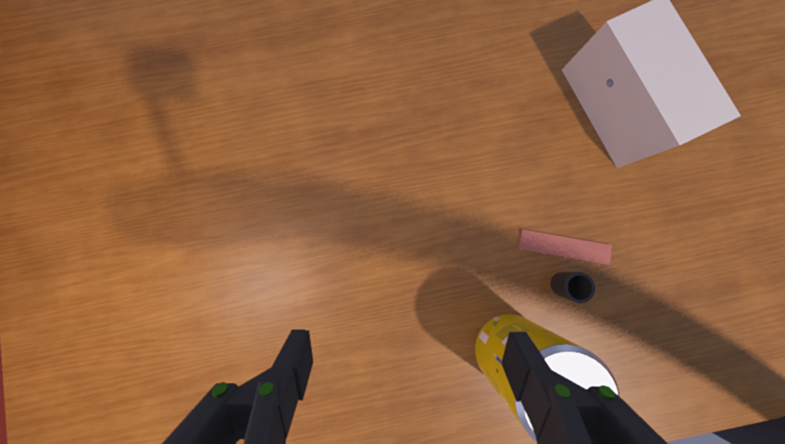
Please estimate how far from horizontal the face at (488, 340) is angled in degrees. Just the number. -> 90
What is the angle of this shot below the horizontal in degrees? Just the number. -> 84
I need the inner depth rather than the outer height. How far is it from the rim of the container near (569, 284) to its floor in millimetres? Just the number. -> 27
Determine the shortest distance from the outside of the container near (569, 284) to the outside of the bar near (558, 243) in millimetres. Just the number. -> 15
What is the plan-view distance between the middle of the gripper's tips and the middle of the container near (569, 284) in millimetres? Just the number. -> 177
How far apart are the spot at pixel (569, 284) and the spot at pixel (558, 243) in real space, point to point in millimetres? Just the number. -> 45
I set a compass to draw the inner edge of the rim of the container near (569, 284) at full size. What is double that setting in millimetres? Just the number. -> 24
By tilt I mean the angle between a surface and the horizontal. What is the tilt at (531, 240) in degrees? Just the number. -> 0
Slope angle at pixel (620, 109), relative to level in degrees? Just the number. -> 90
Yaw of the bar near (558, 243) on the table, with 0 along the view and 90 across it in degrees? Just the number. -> 78
